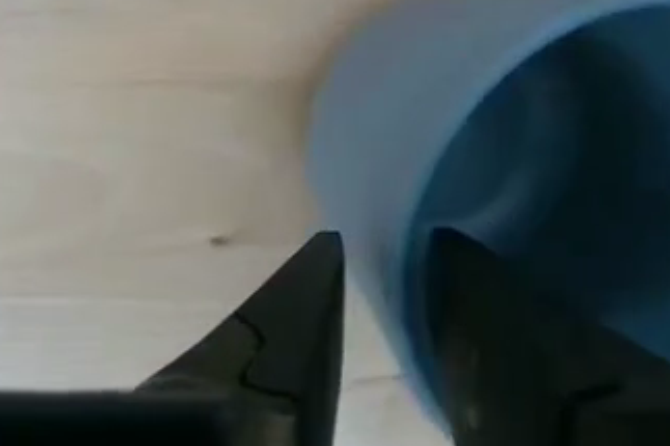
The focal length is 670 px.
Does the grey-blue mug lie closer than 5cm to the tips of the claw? No
